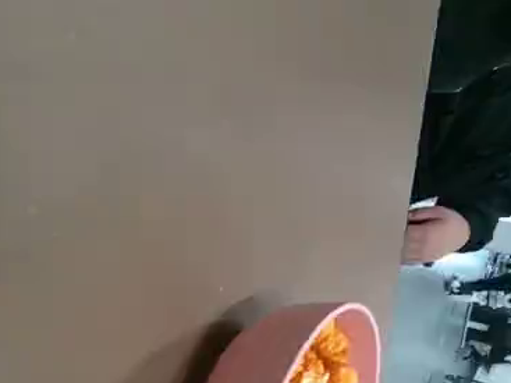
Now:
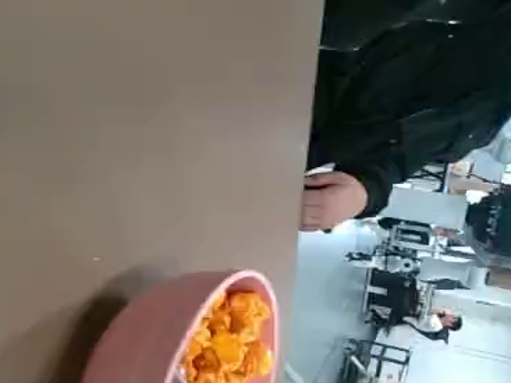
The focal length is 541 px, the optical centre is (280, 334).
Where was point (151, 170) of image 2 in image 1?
[269, 211]
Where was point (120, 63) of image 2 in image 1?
[249, 120]
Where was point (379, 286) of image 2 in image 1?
[479, 321]
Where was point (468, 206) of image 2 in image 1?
out of view
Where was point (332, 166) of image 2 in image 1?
[434, 200]
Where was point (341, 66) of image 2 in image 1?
[447, 106]
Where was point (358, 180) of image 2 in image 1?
[461, 214]
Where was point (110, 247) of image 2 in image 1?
[231, 278]
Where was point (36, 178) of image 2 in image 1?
[177, 220]
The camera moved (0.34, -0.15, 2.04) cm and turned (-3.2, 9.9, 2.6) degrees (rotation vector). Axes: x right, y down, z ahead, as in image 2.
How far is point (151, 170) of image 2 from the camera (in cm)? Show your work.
Same point in image 1: (269, 211)
Lens distortion: small
Without the rotation = (269, 211) rotated by (3.2, -9.9, -2.6) degrees = (167, 179)
Shift in x = 167 - 151 = 16 px
Pixels from centre = 167 - 280 = -113 px
Depth = (focal length × move right - pixels from centre × move ahead) / shift = (541 × 0.34 - (-113) × 2.04) / 16 = (183.94 - (-230.52)) / 16 = 414.46 / 16 = 25.9 cm
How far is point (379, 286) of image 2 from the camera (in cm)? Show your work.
Same point in image 1: (479, 321)
Lens distortion: small
Without the rotation = (479, 321) rotated by (3.2, -9.9, -2.6) degrees = (377, 285)
Shift in x = 377 - 379 = -2 px, too small to triangulate
Depth by eye ≈ 692.4 cm
